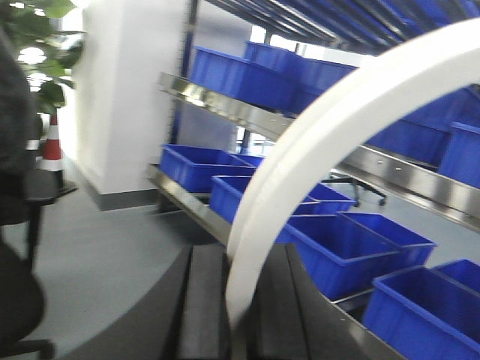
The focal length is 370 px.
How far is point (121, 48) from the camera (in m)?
1.904
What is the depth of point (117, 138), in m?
2.063
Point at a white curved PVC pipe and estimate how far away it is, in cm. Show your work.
Position in the image: (437, 63)
Endpoints: (232, 256), (462, 22)
Size in pixels = sqrt((462 - 232)^2 + (256 - 22)^2) = 328 px
Physical size ≈ 7.4 cm
Distance from the camera = focal length * physical size / size in pixels = 370 * 7.4 / 328 = 8.3 cm
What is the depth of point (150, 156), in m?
2.219
